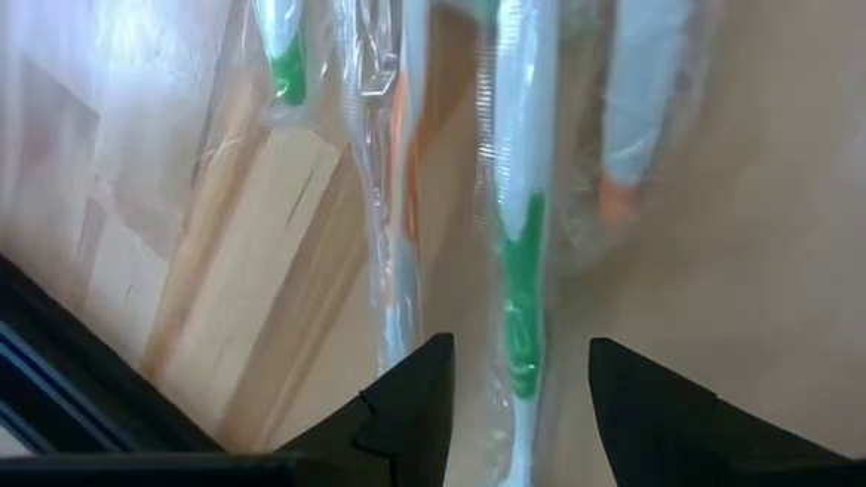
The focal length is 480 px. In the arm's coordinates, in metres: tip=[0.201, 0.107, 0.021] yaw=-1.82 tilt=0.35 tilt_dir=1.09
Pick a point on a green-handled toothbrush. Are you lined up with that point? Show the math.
Green-handled toothbrush: at (513, 296)
Going straight down, the gripper lands at: (533, 338)
Offset right in the picture ≈ -0.005 m
Offset up in the picture ≈ 0.012 m
Picture right, in the arm's axes = (cos(yaw), sin(yaw)) = (cos(-1.82), sin(-1.82)) = (-0.247, -0.969)
Picture up, in the arm's axes = (-sin(yaw), cos(yaw)) = (0.969, -0.247)
Move = offset right × picture right + offset up × picture up = -0.005 × (-0.247, -0.969) + 0.012 × (0.969, -0.247) = (0.013, 0.002) m
Goal = tip + move = (0.201, 0.107) + (0.013, 0.002) = (0.214, 0.109) m
Distance to move = √(0.013² + 0.002²) = 0.013 m
Lined up (within 0.02 m)? 0.013 < 0.02, so yes
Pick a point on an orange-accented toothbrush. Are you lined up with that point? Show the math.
Orange-accented toothbrush: at (398, 223)
Going straight down, the gripper lands at: (533, 338)
Offset right in the picture ≈ -0.038 m
Offset up in the picture ≈ 0.027 m
Picture right, in the arm's axes = (cos(yaw), sin(yaw)) = (cos(-1.82), sin(-1.82)) = (-0.247, -0.969)
Picture up, in the arm's axes = (-sin(yaw), cos(yaw)) = (0.969, -0.247)
Move = offset right × picture right + offset up × picture up = -0.038 × (-0.247, -0.969) + 0.027 × (0.969, -0.247) = (0.036, 0.030) m
Goal = tip + move = (0.201, 0.107) + (0.036, 0.030) = (0.237, 0.137) m
Distance to move = √(0.036² + 0.030²) = 0.047 m
Lined up (within 0.02 m)? 0.047 ≥ 0.02, so no
